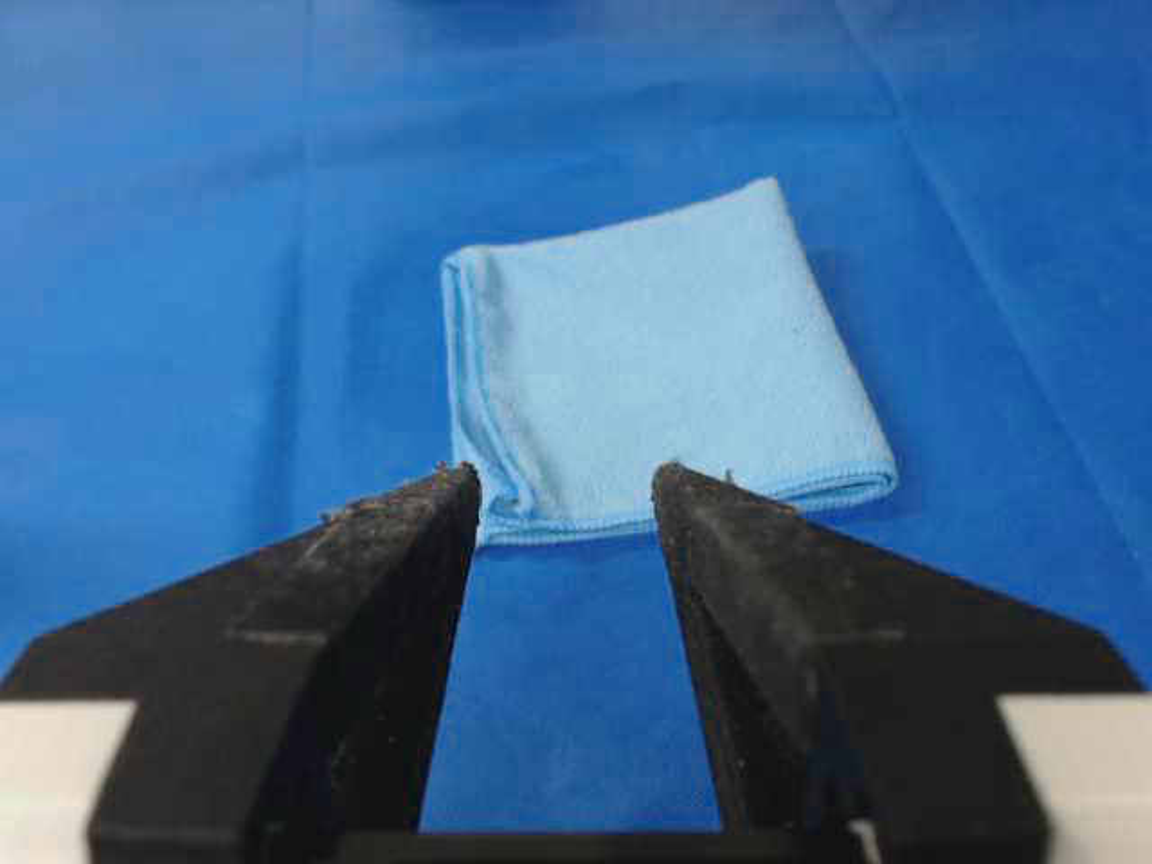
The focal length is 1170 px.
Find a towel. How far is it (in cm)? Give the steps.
Pixel: (670, 337)
Opposite edges: (452, 423), (838, 335)
Apparent size = sqrt((838 - 452)**2 + (423 - 335)**2) = 396 px
True size ~ 14.1 cm
Distance from the camera = focal length * true size / apparent size = 1170 * 14.1 / 396 = 41.7 cm
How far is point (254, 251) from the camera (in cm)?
51.0
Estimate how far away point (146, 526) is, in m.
0.404
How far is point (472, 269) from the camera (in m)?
0.459
